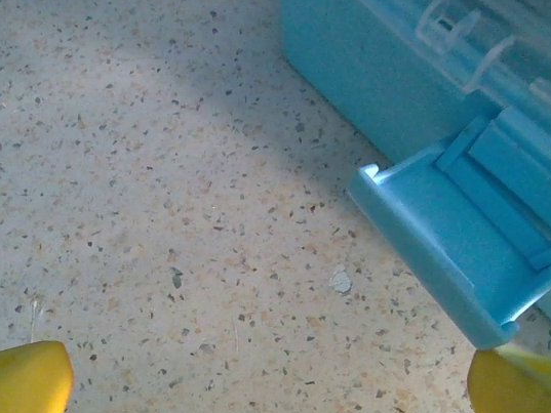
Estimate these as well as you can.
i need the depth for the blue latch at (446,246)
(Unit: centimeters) About 9.8 centimeters from the camera.
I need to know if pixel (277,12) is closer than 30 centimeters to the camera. Yes
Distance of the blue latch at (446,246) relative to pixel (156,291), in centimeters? roughly 10.6 centimeters
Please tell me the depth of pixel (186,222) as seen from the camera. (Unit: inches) I'd estimate 6.5 inches.
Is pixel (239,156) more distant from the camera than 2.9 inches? Yes
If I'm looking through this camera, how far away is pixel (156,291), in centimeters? It's roughly 15.3 centimeters from the lens.
